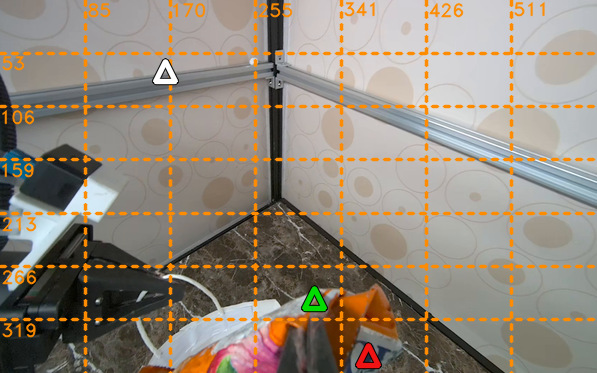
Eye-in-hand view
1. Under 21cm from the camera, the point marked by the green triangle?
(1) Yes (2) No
1
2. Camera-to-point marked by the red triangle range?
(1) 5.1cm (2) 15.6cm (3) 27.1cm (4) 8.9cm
4
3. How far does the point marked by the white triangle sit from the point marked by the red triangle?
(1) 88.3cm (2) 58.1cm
2
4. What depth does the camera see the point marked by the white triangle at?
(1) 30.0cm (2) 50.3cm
2
